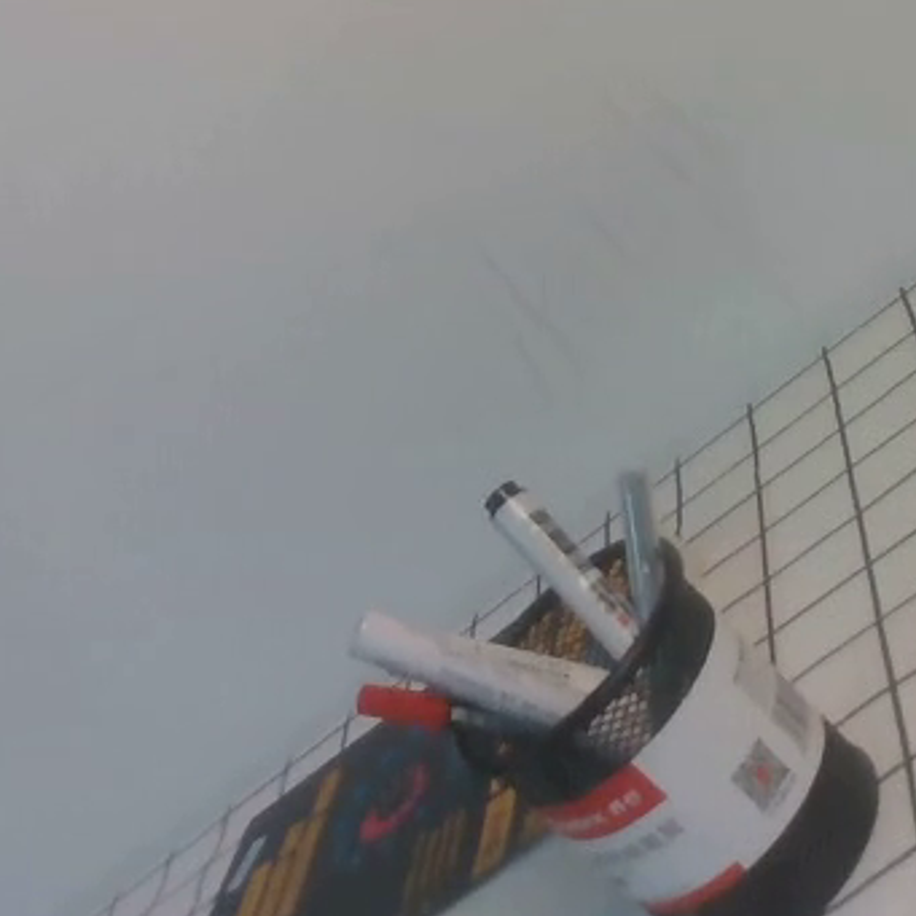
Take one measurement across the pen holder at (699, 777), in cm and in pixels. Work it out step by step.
Actual span ≈ 7.6 cm
Edge pixels: (600, 864), (786, 682)
Apparent span = √((786 - 600)² + (864 - 682)²) = 260 px
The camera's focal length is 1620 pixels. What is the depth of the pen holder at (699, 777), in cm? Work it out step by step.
Depth = focal length · actual span / apparent span = 1620 · 7.6 / 260 = 47.4 cm
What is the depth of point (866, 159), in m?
0.755
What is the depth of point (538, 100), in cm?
74.4
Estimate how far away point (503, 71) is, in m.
0.738
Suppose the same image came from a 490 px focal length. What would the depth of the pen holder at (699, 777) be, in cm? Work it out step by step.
Depth = focal length · actual span / apparent span = 490 · 7.6 / 260 = 14.3 cm
